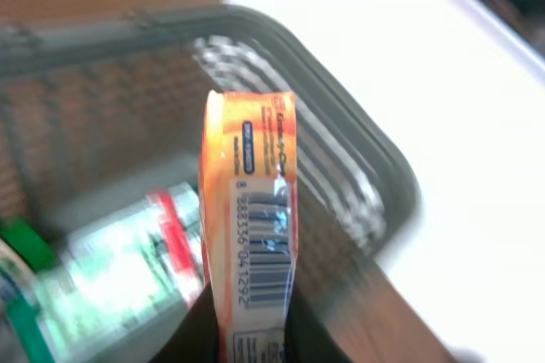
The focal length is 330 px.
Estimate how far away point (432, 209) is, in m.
0.500
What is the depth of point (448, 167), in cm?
46.1
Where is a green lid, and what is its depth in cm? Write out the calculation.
Location: (22, 238)
Opposite edges: (6, 222), (49, 266)
Apparent span = √((49 - 6)² + (266 - 222)²) = 62 px
True span ≈ 6.3 cm
Depth = focal length × true span / apparent span = 330 × 6.3 / 62 = 33.5 cm
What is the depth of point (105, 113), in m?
0.338
